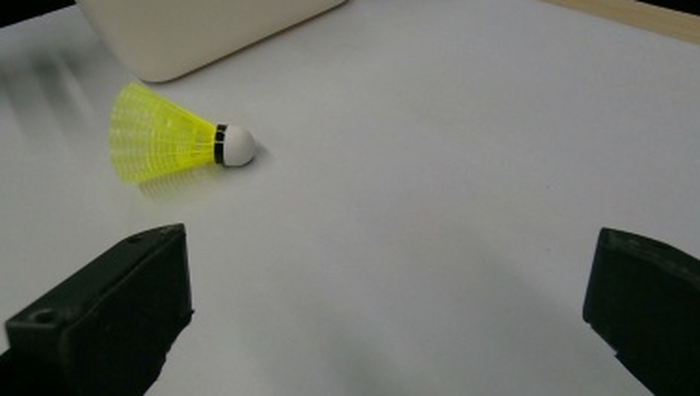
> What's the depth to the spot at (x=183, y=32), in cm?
33.4
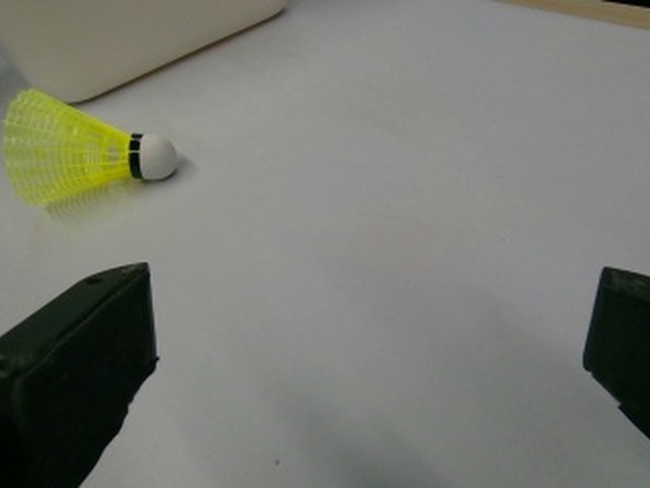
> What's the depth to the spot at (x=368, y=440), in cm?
14.7
